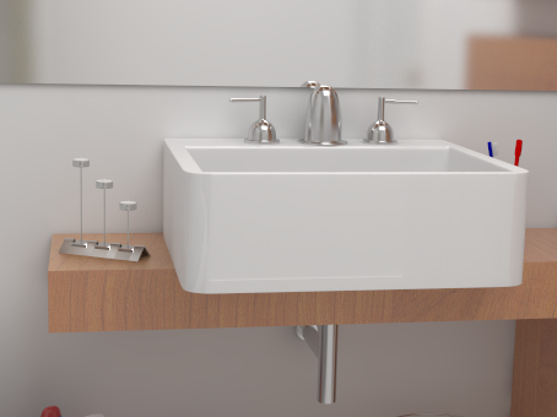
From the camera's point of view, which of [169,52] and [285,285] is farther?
[169,52]

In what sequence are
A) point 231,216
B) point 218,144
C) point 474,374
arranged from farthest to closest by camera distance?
point 474,374 → point 218,144 → point 231,216

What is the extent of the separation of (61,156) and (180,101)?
29cm

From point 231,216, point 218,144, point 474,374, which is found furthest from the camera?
point 474,374

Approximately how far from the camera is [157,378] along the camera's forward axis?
2.54m

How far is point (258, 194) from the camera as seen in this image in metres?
1.94

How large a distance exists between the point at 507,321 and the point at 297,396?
1.80ft

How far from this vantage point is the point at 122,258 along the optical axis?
2.20 m

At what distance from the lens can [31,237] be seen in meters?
2.43

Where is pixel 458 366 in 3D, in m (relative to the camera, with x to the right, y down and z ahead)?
(0.44, 0.39, 2.67)

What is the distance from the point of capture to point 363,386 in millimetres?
2633

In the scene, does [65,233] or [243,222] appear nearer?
[243,222]

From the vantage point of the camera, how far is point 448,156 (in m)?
2.42

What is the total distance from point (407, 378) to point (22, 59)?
1174 mm

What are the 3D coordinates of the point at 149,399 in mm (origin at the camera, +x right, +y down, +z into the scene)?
(-300, 443, 2542)

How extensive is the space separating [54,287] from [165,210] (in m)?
0.37

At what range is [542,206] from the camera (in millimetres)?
2632

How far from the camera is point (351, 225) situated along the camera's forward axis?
1.98 m

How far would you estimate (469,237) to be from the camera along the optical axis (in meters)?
2.03

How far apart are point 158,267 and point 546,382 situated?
0.97m

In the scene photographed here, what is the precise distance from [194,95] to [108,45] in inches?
8.5

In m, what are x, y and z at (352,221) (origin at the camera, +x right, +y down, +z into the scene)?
(0.14, 0.02, 1.98)
